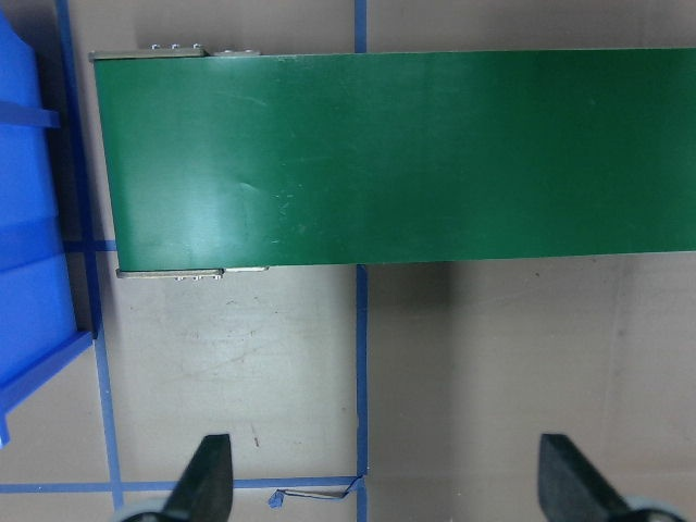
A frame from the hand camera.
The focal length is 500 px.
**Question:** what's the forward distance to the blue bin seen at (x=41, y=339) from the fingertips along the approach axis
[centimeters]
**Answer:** It's 23.4 centimeters.

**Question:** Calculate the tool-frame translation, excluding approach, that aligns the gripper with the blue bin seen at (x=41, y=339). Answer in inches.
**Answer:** Go 10.2 inches left and 1.2 inches down.

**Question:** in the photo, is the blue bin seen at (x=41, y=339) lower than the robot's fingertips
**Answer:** No.

